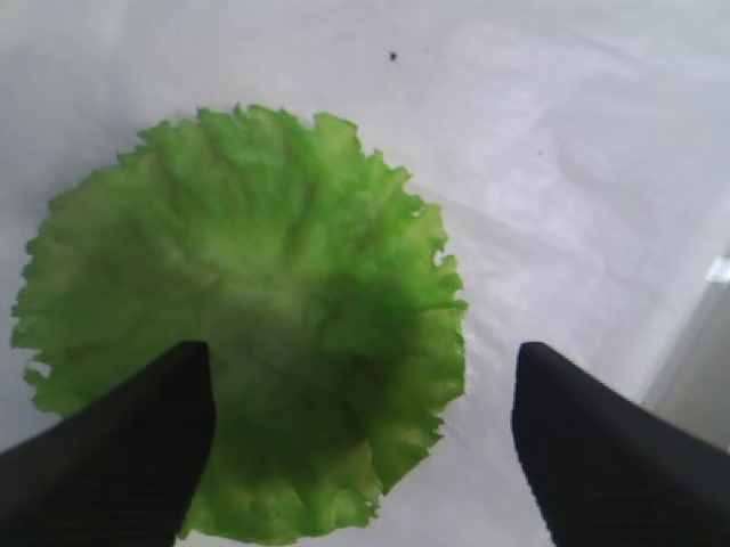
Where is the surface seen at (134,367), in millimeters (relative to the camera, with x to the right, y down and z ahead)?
(-62, 30, 149)

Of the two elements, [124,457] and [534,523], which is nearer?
[124,457]

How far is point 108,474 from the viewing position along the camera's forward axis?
7.6 cm

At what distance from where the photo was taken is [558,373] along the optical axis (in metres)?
0.101

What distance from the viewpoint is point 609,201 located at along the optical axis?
0.158 m

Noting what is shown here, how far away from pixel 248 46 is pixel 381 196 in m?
0.059

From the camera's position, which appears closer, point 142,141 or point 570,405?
point 570,405

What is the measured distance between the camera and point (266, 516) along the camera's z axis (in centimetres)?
14.9

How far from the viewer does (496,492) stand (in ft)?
0.553

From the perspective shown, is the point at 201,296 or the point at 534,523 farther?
the point at 534,523

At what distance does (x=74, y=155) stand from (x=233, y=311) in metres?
0.066

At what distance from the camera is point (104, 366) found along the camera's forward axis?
149 mm

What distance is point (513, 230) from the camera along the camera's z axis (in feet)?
0.523

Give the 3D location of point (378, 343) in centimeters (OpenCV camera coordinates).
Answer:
(0.3, 2.3, 14.7)

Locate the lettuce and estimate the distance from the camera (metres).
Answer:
(245, 315), 0.148 metres

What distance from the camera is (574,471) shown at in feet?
0.305

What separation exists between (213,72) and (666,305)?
14.4 centimetres

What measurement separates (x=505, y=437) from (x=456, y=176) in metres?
0.079
